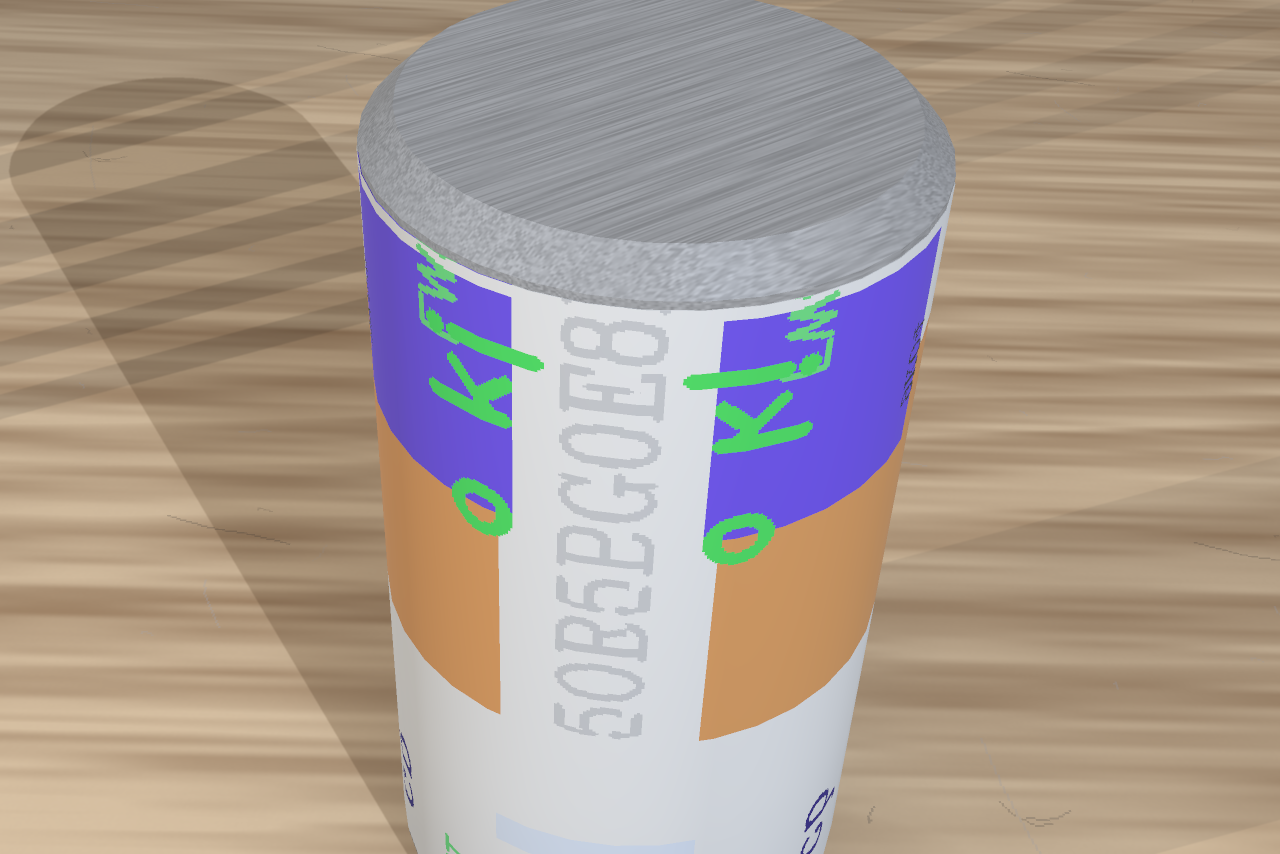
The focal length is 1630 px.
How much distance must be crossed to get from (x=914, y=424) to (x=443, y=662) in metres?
0.156

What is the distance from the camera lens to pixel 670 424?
16.5 centimetres

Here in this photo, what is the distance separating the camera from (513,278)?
15.7 cm

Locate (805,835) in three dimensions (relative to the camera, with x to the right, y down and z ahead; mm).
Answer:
(23, 57, 227)

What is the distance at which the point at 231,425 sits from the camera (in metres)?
0.322

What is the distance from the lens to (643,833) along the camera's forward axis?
20.7 centimetres

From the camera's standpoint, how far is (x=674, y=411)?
0.536 ft

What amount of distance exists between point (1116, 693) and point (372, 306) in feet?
0.517

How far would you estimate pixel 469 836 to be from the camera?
219 mm

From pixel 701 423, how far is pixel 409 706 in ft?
0.247

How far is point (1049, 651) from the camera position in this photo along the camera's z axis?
0.932ft

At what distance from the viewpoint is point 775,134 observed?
0.173 meters

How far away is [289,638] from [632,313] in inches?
5.67

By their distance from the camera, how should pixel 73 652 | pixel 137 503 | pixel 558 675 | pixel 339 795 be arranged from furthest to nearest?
pixel 137 503, pixel 73 652, pixel 339 795, pixel 558 675

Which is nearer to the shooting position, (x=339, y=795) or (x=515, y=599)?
(x=515, y=599)

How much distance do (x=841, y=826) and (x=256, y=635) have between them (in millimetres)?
104

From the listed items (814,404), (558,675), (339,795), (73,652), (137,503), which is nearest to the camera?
(814,404)

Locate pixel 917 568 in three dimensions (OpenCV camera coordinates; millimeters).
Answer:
(51, 26, 299)

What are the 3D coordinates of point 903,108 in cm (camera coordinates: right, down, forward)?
(2.9, -3.5, 17.9)

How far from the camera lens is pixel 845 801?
257mm

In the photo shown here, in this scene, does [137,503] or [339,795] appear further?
[137,503]

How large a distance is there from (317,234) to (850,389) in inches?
9.08

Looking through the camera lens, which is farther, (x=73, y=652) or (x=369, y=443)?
(x=369, y=443)
